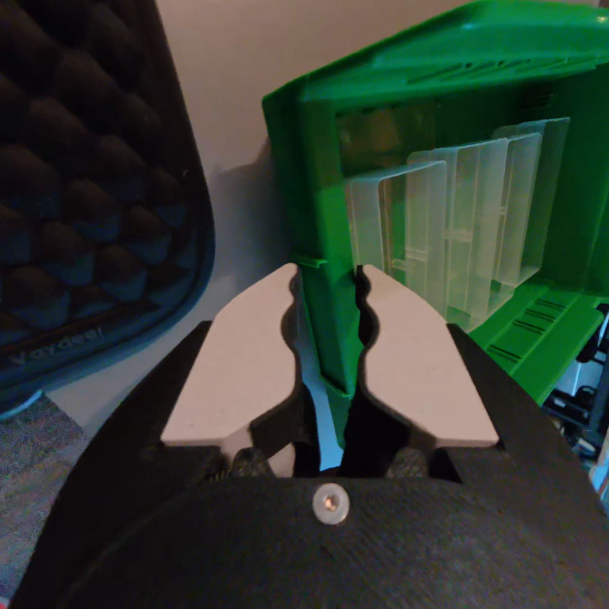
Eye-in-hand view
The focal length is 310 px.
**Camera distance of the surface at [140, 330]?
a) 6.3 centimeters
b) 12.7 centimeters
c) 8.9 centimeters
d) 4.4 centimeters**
b)

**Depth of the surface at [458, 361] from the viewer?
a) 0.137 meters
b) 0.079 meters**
b)

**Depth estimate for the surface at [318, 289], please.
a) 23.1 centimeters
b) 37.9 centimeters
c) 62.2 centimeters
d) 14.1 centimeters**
d)

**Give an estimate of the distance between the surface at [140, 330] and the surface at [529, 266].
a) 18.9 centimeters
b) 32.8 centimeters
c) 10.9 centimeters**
b)

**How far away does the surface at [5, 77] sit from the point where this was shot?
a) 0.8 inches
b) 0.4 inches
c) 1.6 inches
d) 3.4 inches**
d)

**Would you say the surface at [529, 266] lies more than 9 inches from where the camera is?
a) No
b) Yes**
b)

